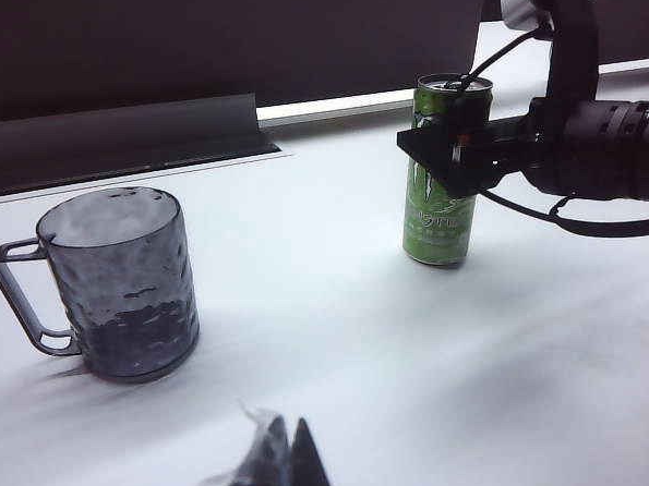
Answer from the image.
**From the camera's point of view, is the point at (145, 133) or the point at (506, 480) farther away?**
The point at (145, 133).

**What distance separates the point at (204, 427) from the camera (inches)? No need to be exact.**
11 inches.

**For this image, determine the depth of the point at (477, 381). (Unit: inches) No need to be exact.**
12 inches.

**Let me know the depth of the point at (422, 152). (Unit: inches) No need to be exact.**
14 inches.

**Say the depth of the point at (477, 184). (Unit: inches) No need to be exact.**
12 inches.

